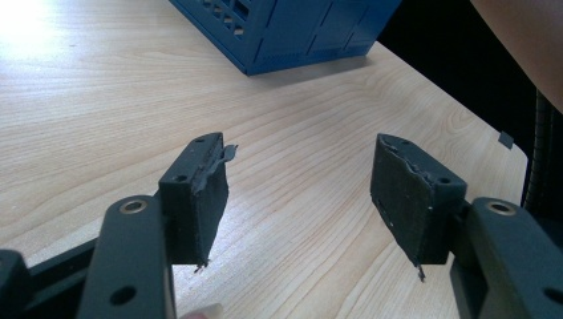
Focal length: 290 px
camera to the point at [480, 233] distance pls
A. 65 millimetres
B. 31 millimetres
A.
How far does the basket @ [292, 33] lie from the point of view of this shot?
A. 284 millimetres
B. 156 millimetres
A.
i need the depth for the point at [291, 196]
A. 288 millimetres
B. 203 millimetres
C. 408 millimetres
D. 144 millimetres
B.
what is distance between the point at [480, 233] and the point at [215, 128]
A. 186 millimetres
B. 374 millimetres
A.
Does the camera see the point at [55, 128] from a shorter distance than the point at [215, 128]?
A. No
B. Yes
B.
